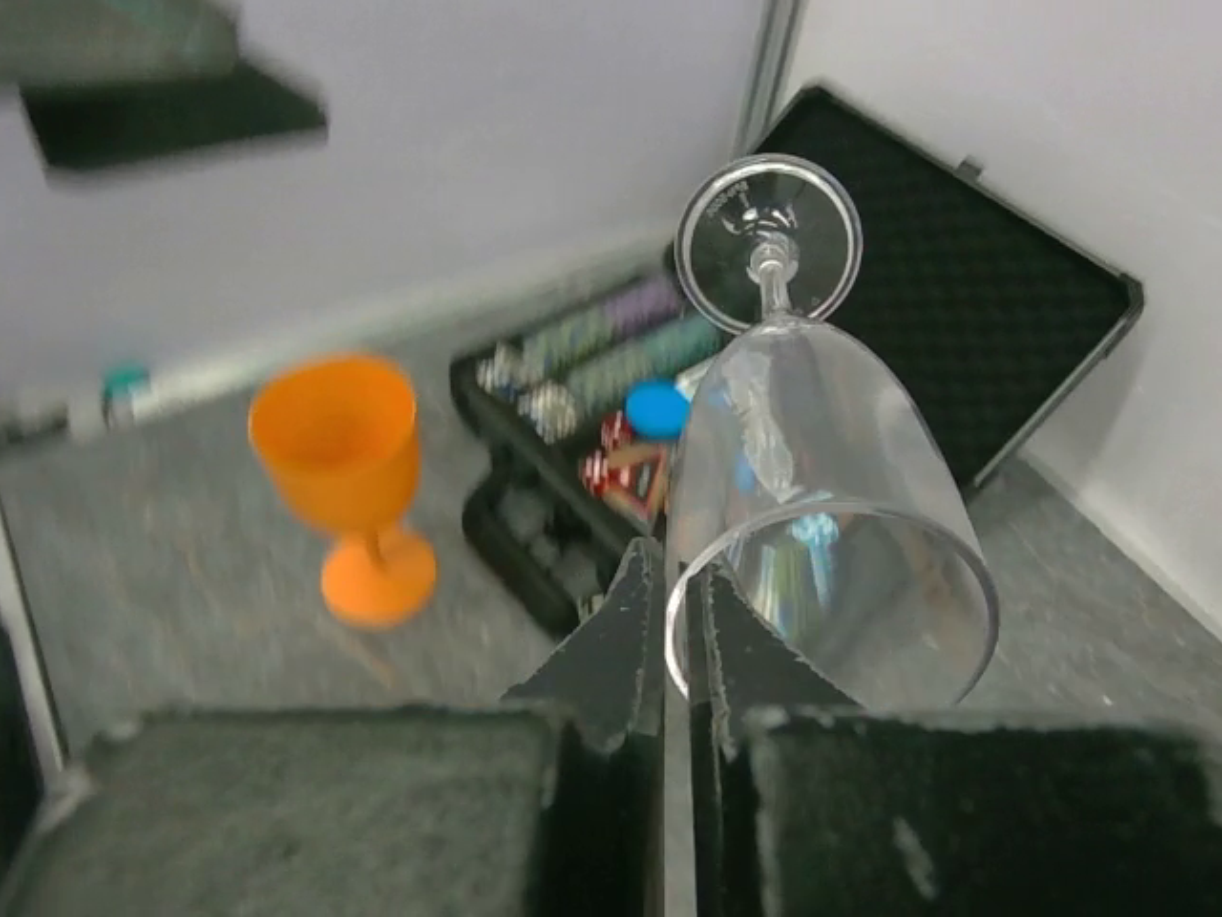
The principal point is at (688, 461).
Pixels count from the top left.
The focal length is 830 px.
> Give the position of the orange cup in the camera frame (x right, y down, z forward), in mm.
(-199, -29, 465)
